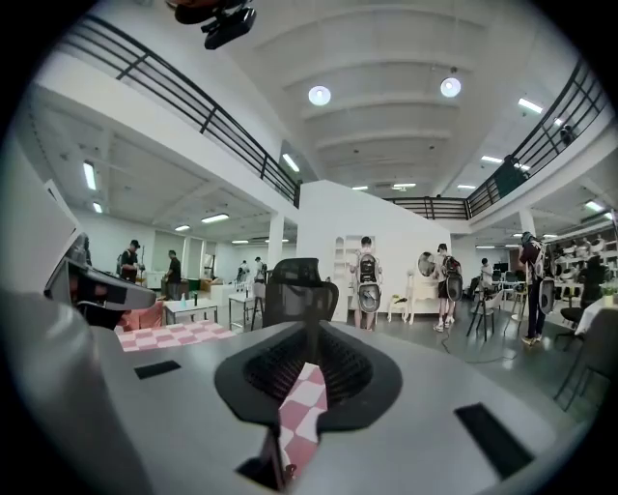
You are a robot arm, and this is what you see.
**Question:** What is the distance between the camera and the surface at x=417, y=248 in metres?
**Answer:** approximately 3.1 meters

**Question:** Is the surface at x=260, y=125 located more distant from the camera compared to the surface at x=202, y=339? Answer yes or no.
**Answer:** yes

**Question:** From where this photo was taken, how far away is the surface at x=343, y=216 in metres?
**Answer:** approximately 3.8 meters

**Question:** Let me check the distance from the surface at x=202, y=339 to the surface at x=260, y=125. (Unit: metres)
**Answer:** approximately 4.5 meters

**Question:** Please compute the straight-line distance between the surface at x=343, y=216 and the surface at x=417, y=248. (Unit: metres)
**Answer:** approximately 2.1 meters

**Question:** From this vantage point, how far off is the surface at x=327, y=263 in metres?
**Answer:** approximately 3.7 meters

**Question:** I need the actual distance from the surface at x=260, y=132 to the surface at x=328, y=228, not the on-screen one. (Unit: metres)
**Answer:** approximately 3.1 meters

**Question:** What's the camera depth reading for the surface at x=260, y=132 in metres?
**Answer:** approximately 3.1 meters

